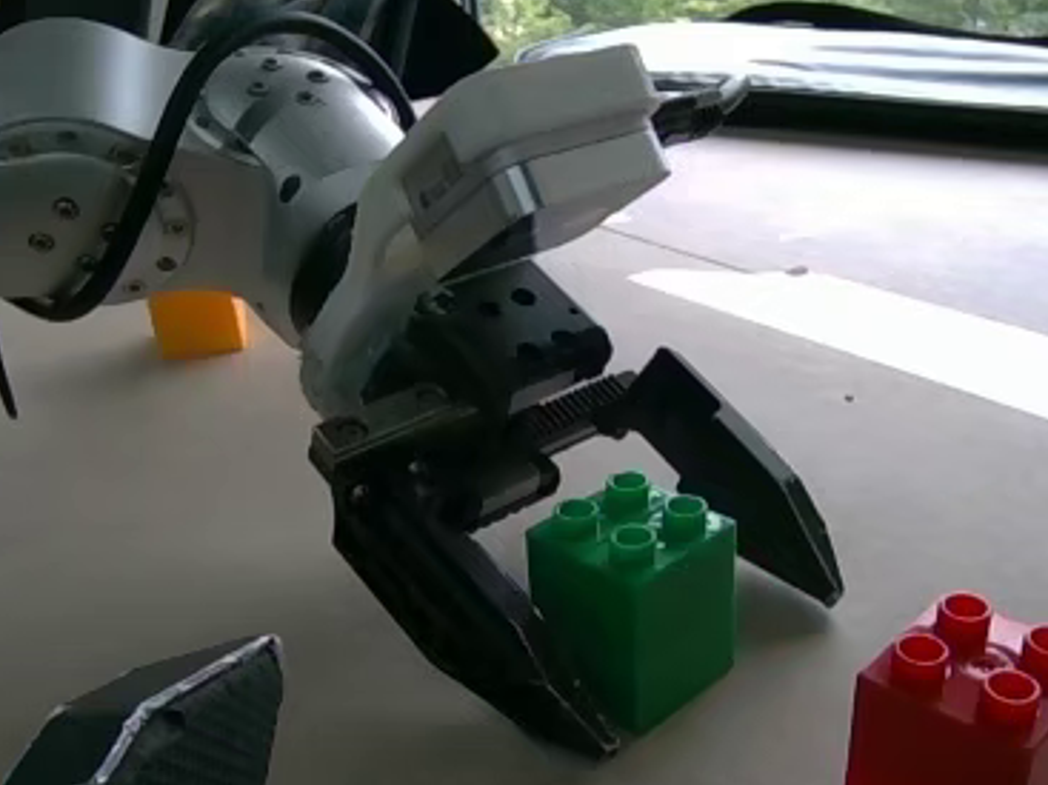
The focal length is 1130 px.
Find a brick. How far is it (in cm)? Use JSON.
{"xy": [632, 563], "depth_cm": 21.3}
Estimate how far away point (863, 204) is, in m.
0.531
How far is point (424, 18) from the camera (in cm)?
101.9
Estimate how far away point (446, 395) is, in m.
0.241
